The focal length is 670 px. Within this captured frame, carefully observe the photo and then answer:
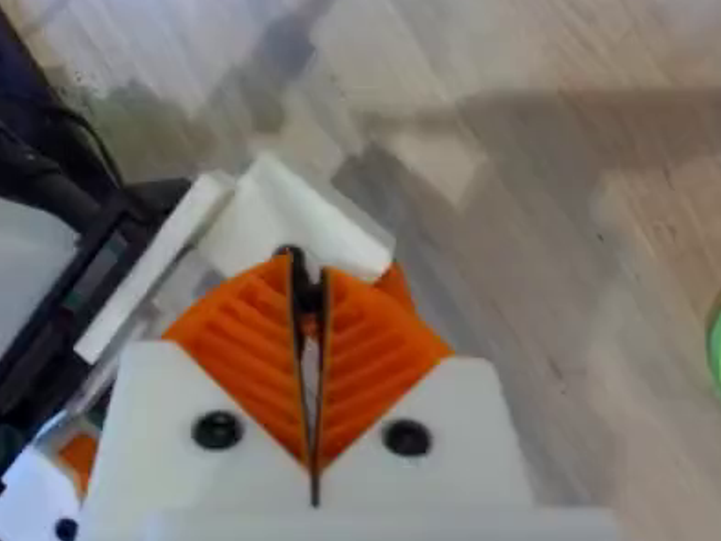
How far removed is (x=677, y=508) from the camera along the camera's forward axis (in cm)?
38.4

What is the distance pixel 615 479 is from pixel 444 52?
9.92 inches

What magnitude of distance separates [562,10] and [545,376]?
19.3 cm

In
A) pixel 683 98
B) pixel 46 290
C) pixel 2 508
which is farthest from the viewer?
pixel 683 98

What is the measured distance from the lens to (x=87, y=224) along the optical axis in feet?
0.713

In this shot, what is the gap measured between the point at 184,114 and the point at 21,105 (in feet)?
0.317

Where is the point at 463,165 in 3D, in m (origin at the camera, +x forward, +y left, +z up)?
(0.366, -0.054, 0.056)

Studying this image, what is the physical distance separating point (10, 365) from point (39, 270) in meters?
0.035

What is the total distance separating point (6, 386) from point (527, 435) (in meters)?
0.282

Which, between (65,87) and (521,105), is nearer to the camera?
(521,105)

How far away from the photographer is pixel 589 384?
379 millimetres

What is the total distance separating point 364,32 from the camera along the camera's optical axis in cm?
36.0

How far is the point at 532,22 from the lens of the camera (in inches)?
13.62

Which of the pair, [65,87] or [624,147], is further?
[65,87]

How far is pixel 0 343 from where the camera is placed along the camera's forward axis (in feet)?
0.642

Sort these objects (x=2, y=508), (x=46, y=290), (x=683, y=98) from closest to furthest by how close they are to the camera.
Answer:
(x=46, y=290), (x=2, y=508), (x=683, y=98)

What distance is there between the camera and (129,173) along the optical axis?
0.399 m

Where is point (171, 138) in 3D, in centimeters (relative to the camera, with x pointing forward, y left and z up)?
(39.1, 11.3, 7.9)

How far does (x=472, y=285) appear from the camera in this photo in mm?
378

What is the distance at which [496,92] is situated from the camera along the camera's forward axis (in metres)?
0.356

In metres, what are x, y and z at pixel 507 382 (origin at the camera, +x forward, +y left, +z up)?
(0.386, -0.081, -0.063)

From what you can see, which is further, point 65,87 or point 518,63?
point 65,87
